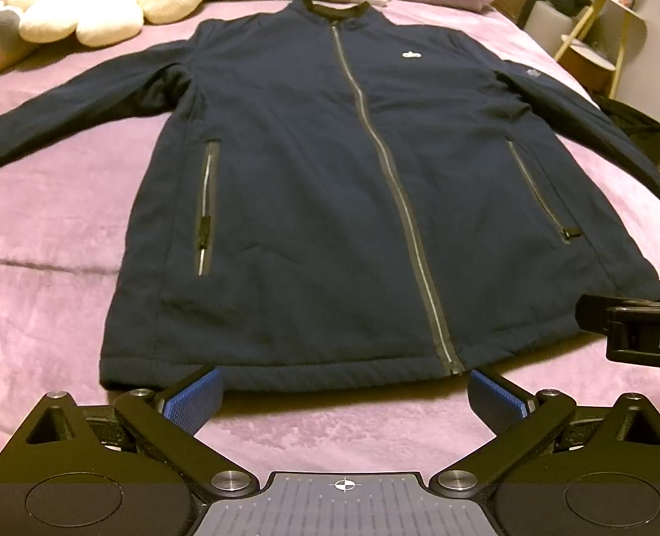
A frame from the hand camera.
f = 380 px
1. what is distance of the point at column 518, row 105 to the camera
Reply in plain English.
Depth: 470 millimeters.
2. Tell me the distance from the viewpoint to the point at column 167, row 28. Reply in plain English.
Around 609 millimeters.
3. Would you say the point at column 444, row 270 lies more than 750 millimeters from where the camera is?
No
4. Quick one: depth of the point at column 304, row 251? Reply in plain English.
Looks like 295 millimeters.
5. Distance from the point at column 167, row 28 to the point at column 171, row 166? Reply in plain English.
I'd say 513 millimeters.
